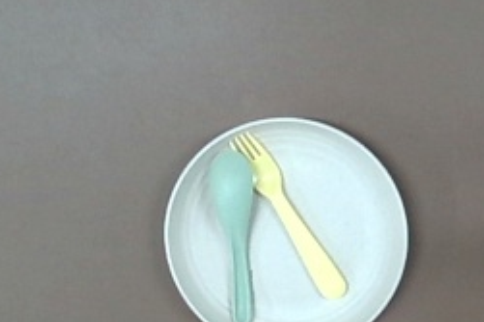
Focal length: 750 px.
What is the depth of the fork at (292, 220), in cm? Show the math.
True size ≈ 16.1 cm
Endpoints: (241, 133), (338, 297)
Size in the image = sqrt((338 - 241)^2 + (297 - 133)^2) = 191 px
Distance from the camera = focal length * true size / size in the image = 750 * 16.1 / 191 = 63.2 cm
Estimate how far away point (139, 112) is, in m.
0.618
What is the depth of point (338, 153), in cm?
62.0
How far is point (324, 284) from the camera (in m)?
0.636
